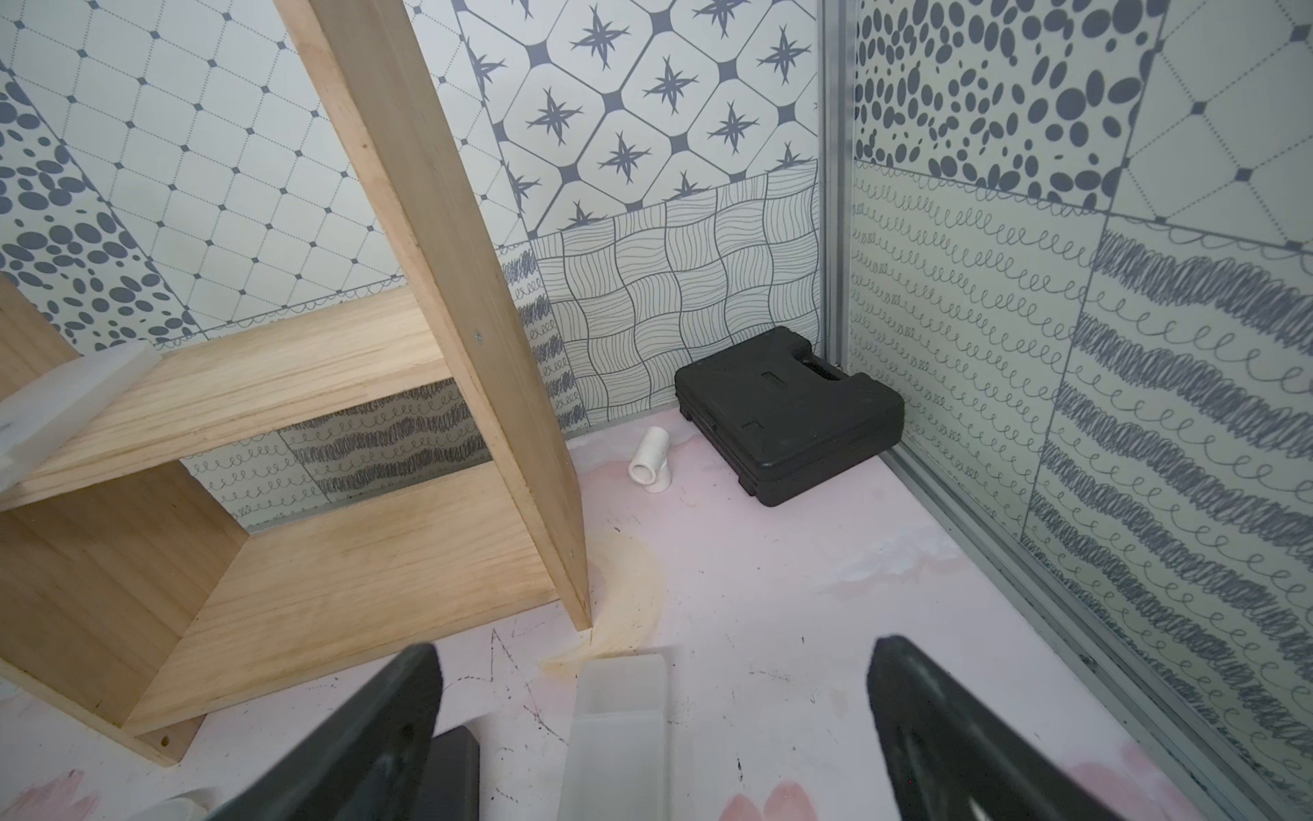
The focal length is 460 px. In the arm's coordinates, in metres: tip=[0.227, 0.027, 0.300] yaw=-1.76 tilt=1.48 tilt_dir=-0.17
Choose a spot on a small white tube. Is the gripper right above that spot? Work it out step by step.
Small white tube: at (650, 461)
Going straight down, the gripper lands: below the picture
Error right in the picture ≈ -0.053 m
Error up in the picture ≈ 0.358 m
Picture right, in the arm's axes = (cos(yaw), sin(yaw)) = (cos(-1.76), sin(-1.76)) = (-0.188, -0.982)
Picture up, in the arm's axes = (-sin(yaw), cos(yaw)) = (0.982, -0.188)
Move = error right × picture right + error up × picture up = -0.053 × (-0.188, -0.982) + 0.358 × (0.982, -0.188) = (0.362, -0.015) m
New position = tip + move = (0.227, 0.027) + (0.362, -0.015) = (0.589, 0.012) m
Distance to move = √(0.362² + (-0.015)²) = 0.362 m
Lined up (within 0.02 m)? 0.362 ≥ 0.02, so no
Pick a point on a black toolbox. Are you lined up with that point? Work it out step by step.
Black toolbox: at (789, 419)
Going straight down, the gripper lands: below the picture
Error right in the picture ≈ 0.108 m
Error up in the picture ≈ 0.372 m
Picture right, in the arm's axes = (cos(yaw), sin(yaw)) = (cos(-1.76), sin(-1.76)) = (-0.188, -0.982)
Picture up, in the arm's axes = (-sin(yaw), cos(yaw)) = (0.982, -0.188)
Move = error right × picture right + error up × picture up = 0.108 × (-0.188, -0.982) + 0.372 × (0.982, -0.188) = (0.345, -0.176) m
New position = tip + move = (0.227, 0.027) + (0.345, -0.176) = (0.572, -0.149) m
Distance to move = √(0.345² + (-0.176)²) = 0.387 m
Lined up (within 0.02 m)? 0.387 ≥ 0.02, so no
